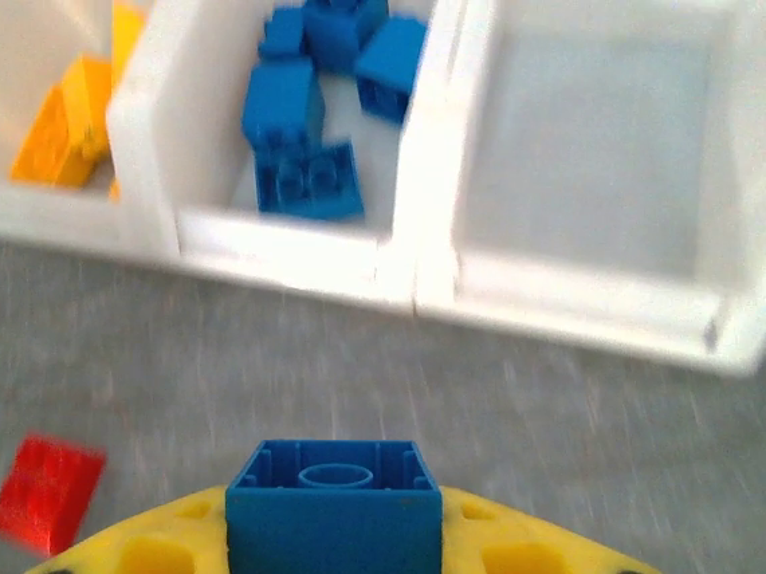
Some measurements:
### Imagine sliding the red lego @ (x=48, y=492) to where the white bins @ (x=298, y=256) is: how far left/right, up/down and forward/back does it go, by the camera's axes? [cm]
right: 10.8; up: 10.0; back: 0.7

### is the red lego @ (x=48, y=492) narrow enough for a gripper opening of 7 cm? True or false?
True

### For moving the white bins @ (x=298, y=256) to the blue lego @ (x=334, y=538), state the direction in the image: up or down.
down

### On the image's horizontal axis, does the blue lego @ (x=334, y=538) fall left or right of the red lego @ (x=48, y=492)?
right

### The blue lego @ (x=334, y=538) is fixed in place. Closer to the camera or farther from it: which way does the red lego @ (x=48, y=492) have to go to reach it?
closer

